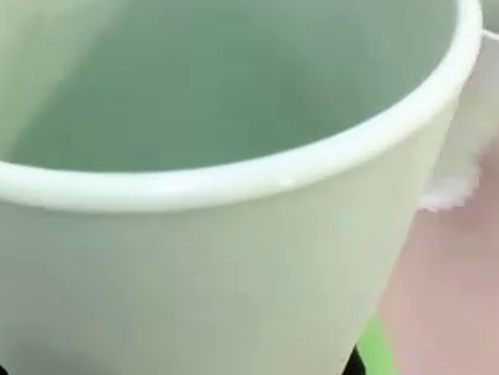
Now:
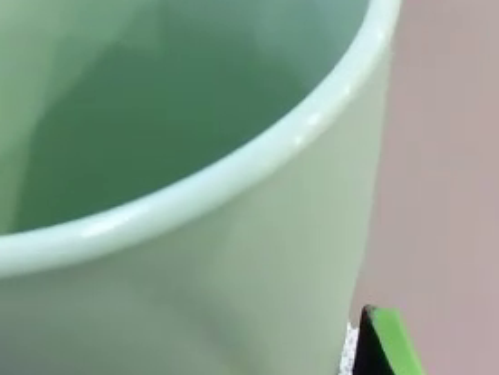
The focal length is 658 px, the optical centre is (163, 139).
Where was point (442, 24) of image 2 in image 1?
out of view
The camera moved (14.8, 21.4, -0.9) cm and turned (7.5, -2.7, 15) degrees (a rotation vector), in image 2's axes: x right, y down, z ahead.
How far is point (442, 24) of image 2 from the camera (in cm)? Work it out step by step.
In image 1: out of view, so can't triangulate
Depth: about 30.7 cm
